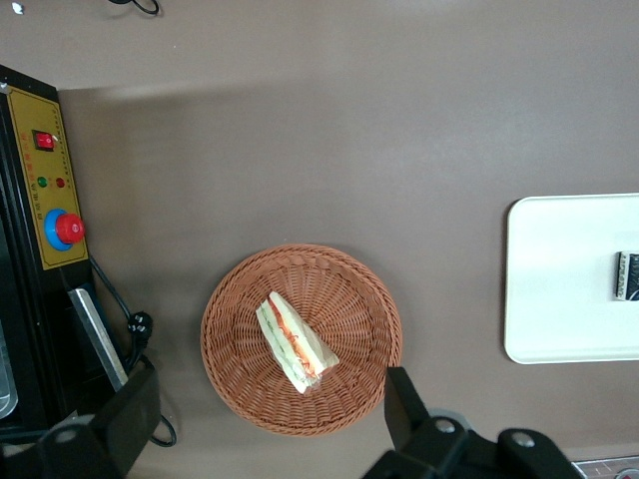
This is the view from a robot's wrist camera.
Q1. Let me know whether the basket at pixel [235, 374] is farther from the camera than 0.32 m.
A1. Yes

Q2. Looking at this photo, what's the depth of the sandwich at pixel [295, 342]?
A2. 0.521 m

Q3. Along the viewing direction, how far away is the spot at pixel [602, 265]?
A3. 0.599 m

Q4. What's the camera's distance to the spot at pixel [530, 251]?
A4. 0.598 m

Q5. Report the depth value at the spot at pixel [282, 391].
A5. 0.618 m

